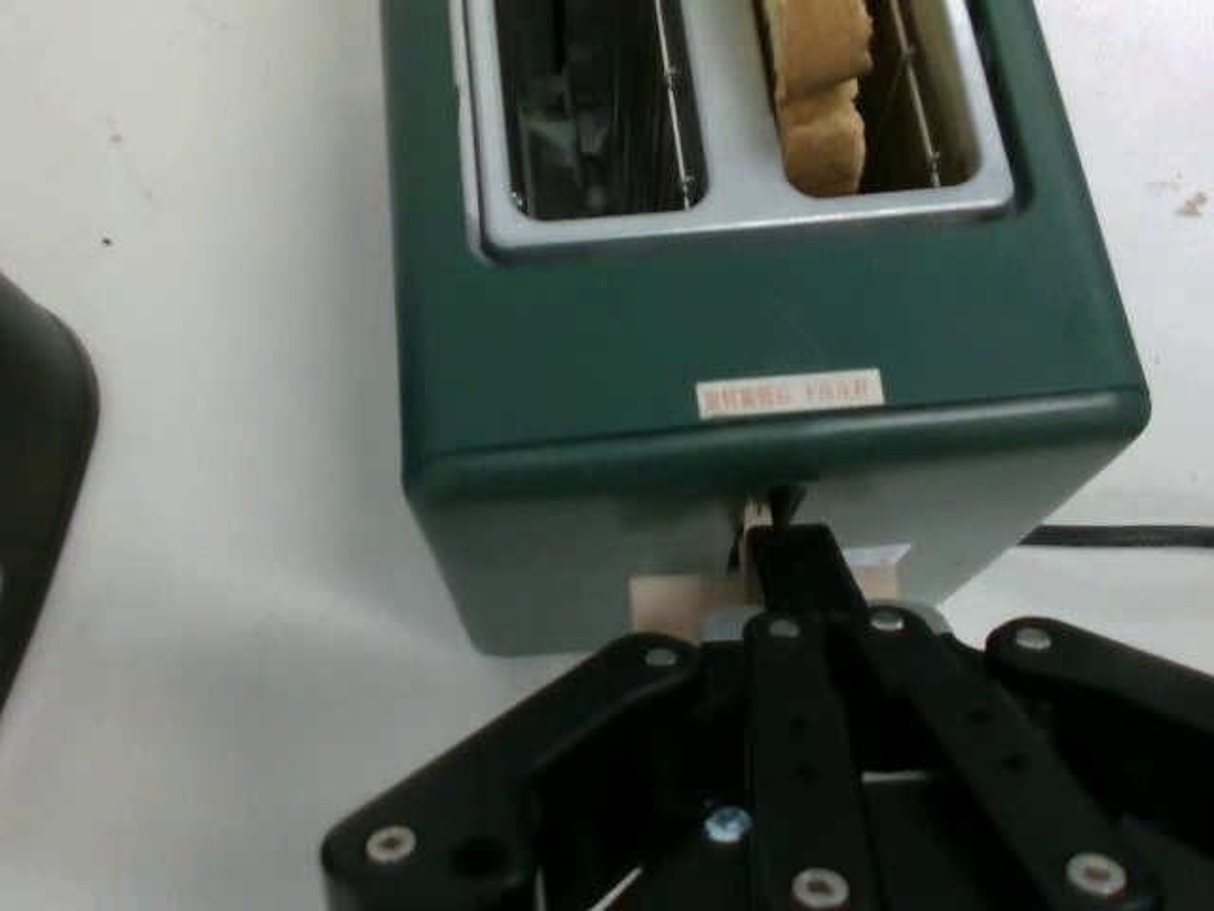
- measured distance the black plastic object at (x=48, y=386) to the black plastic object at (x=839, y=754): 275 millimetres
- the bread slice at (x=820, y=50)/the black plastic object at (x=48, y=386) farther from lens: the black plastic object
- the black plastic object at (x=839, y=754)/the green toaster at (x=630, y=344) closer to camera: the black plastic object
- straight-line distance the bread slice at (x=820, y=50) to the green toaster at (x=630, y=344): 56 millimetres
